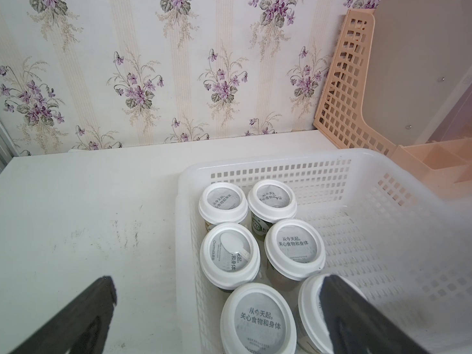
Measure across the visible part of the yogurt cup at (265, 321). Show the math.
Real size ≈ 6.8 cm
Edges: (220, 321), (293, 321)
Size in the image = 293 − 220 = 73 px
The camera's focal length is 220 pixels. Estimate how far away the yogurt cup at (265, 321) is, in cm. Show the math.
Depth = focal length × real size / size in the image = 220 × 6.8 / 73 = 20.5 cm
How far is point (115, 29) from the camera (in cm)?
44.5
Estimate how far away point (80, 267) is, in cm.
32.0
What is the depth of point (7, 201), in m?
0.41
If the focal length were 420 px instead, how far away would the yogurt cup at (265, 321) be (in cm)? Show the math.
Depth = focal length × real size / size in the image = 420 × 6.8 / 73 = 39.1 cm
